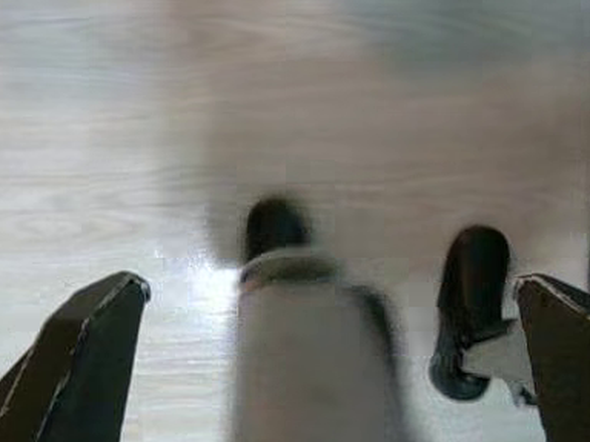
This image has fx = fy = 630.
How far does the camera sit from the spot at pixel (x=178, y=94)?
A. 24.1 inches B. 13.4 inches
A.
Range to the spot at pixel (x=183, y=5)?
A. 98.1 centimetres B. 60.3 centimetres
B.
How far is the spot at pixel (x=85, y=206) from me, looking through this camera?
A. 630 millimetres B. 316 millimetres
A.
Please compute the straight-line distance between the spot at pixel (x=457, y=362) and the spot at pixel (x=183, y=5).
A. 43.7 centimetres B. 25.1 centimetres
A.
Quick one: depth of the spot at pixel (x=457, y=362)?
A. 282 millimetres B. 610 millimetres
B.
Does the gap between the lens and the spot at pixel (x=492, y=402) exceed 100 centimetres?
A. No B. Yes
A.
